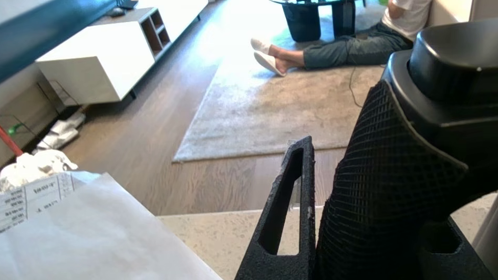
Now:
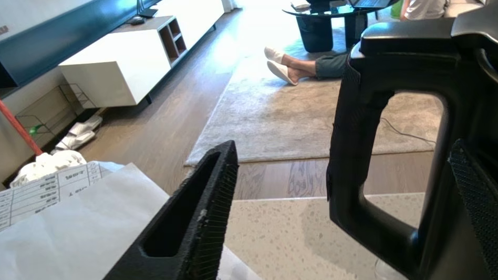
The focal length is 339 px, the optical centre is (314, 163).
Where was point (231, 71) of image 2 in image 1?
[217, 63]
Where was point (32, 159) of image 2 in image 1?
[13, 160]
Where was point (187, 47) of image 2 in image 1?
[171, 39]
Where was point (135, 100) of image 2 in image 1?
[119, 95]
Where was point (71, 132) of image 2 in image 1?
[53, 131]
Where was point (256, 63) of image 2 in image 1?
[242, 55]
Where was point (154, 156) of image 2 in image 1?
[140, 153]
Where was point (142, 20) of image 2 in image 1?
[122, 11]
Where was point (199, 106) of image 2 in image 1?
[185, 101]
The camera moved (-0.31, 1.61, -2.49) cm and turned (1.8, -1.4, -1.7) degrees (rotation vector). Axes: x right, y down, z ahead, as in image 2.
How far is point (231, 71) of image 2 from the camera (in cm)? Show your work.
Same point in image 1: (217, 63)
Lens distortion: small
Without the rotation = (217, 63) rotated by (-1.8, 1.4, 1.7) degrees = (230, 72)
Parallax in x = 230 - 231 = -1 px, too small to triangulate
Estimated depth ≈ 270.8 cm
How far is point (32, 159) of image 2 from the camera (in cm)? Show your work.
Same point in image 1: (13, 160)
Lens distortion: small
Without the rotation = (13, 160) rotated by (-1.8, 1.4, 1.7) degrees = (28, 162)
Parallax in x = 28 - 32 = -4 px, too small to triangulate
Estimated depth ≈ 188.3 cm
